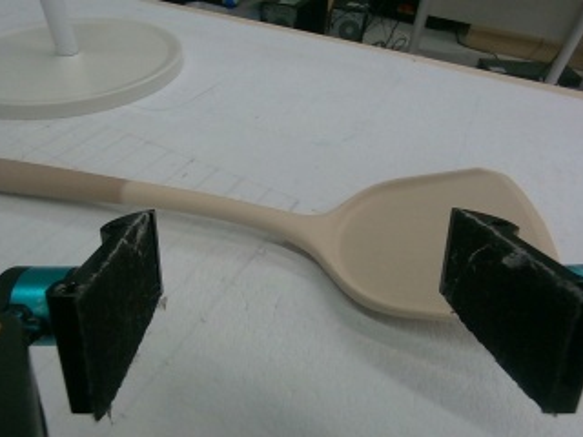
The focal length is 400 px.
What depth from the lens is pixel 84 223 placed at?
8.20 inches

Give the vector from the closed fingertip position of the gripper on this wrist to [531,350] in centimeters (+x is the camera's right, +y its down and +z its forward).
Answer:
(4.5, 1.8, -3.6)

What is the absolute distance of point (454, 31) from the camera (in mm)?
2513

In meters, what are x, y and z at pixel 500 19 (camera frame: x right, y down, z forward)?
(0.874, -0.842, 1.733)

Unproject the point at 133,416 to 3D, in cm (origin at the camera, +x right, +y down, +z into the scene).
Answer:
(-5.7, 7.2, 13.9)

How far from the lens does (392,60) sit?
40.7cm

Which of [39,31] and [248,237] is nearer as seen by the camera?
[248,237]

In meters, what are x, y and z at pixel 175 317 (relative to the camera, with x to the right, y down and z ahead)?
(-0.051, 0.044, 0.170)

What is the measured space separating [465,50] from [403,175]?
2418mm

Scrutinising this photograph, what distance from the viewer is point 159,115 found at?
298 millimetres

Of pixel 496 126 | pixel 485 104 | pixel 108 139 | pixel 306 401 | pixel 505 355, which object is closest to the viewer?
pixel 505 355

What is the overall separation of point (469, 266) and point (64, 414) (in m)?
0.144

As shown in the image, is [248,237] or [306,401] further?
[248,237]

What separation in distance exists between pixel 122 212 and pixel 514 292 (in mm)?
195

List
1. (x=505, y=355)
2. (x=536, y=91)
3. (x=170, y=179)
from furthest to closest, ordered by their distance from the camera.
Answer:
(x=536, y=91) → (x=170, y=179) → (x=505, y=355)

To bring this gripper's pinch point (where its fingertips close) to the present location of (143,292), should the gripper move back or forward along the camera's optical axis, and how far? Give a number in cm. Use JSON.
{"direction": "back", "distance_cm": 2.6}

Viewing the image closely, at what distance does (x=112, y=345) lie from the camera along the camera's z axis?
71 mm

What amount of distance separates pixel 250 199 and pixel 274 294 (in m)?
0.069

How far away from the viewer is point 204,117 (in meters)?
0.300

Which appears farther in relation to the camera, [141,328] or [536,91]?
[536,91]

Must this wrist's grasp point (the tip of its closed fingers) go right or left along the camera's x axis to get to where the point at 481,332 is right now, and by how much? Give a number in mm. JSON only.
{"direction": "right", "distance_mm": 42}

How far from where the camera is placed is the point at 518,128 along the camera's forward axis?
31.9 centimetres

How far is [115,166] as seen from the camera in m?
0.248

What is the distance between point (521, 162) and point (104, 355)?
0.292 m

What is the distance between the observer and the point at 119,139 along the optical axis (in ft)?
0.886

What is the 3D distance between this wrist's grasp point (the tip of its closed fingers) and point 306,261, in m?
0.090

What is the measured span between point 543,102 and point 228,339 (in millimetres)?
342
